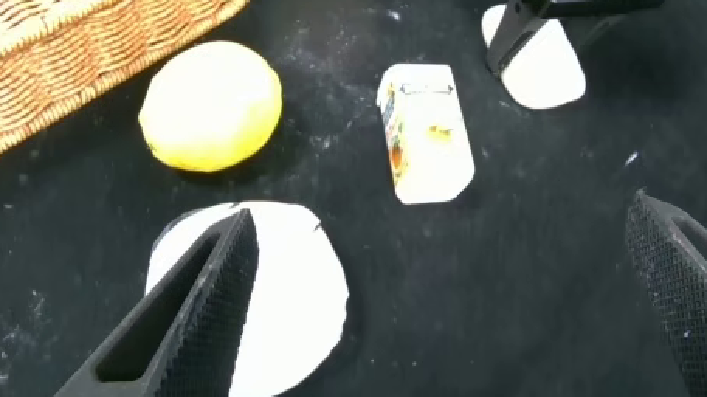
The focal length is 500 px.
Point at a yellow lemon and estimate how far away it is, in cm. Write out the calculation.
Pixel: (210, 115)
Edge pixels: (146, 139), (276, 74)
Size in the image = sqrt((276 - 146)^2 + (139 - 74)^2) = 145 px
Real size: about 7.8 cm
Depth = focal length * real size / size in the image = 500 * 7.8 / 145 = 26.9 cm
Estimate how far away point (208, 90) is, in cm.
26.4
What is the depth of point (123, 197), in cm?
28.3
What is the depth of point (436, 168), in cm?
29.8
